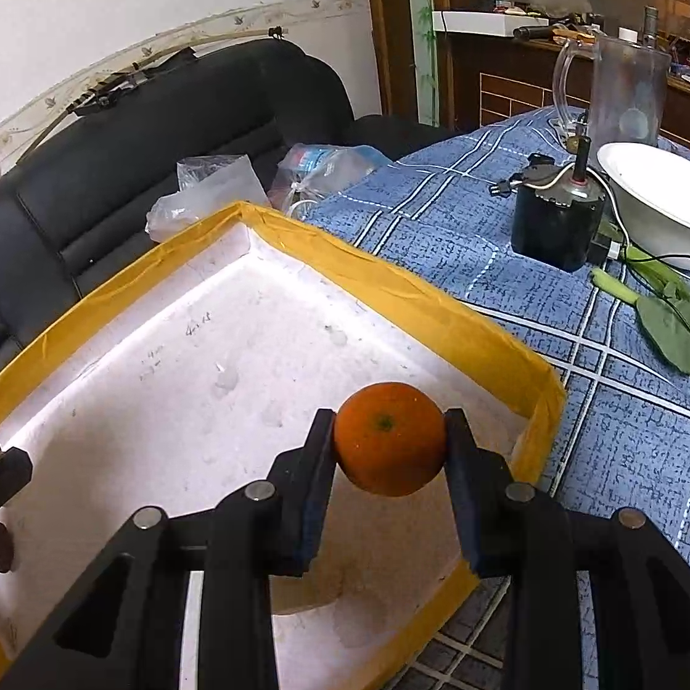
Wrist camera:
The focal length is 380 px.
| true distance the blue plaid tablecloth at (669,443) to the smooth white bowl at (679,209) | 21.8 centimetres |
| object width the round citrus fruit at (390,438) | 3.1 centimetres |
